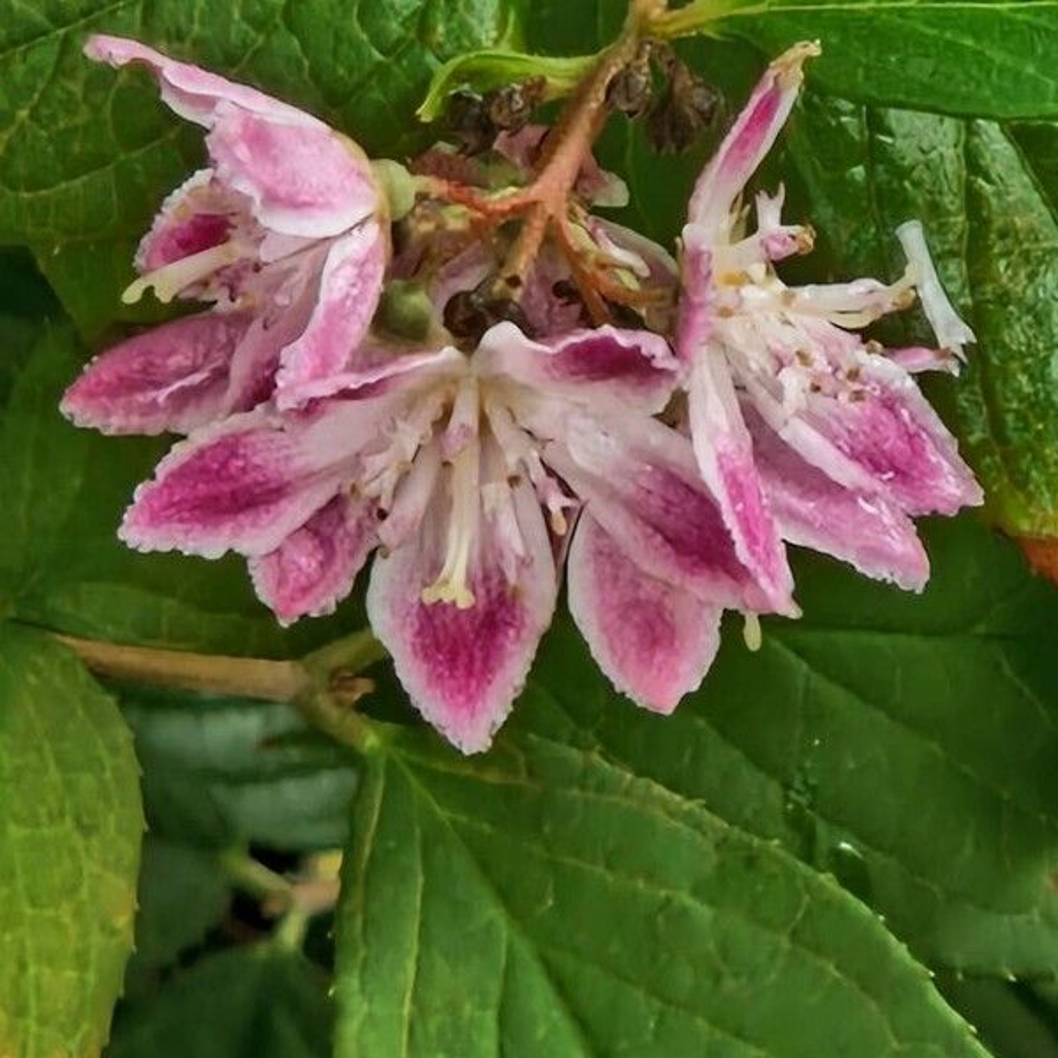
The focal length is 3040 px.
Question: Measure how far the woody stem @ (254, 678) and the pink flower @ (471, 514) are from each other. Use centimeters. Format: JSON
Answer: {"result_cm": 3.2}

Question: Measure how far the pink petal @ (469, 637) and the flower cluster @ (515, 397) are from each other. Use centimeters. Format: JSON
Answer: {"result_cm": 1.5}

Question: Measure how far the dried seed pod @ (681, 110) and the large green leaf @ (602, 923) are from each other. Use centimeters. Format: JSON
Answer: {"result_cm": 4.4}

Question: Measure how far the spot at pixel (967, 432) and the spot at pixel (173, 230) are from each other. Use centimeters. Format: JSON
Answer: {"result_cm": 4.3}

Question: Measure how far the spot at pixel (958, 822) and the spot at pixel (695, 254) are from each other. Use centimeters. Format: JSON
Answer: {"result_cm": 5.3}

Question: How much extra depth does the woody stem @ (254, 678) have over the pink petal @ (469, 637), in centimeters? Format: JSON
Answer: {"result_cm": 2.3}

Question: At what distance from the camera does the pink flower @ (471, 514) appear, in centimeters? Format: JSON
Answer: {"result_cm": 14.6}

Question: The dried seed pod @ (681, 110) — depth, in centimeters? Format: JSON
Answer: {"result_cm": 14.6}

